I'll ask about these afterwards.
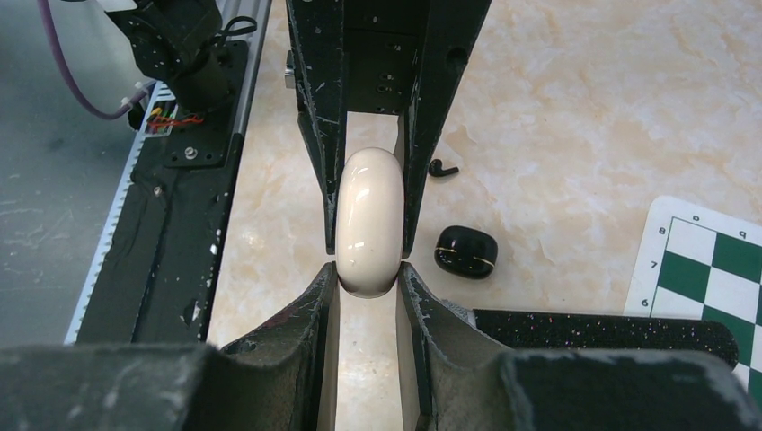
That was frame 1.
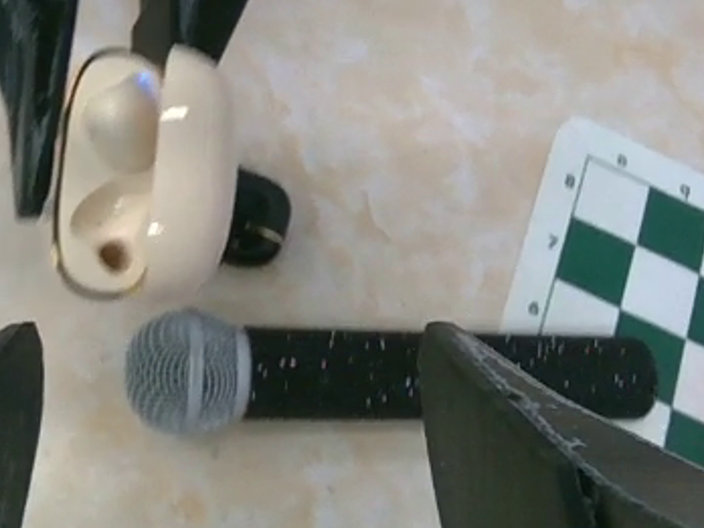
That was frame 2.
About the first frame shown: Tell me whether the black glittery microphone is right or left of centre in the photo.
right
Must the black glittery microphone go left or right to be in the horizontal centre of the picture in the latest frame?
right
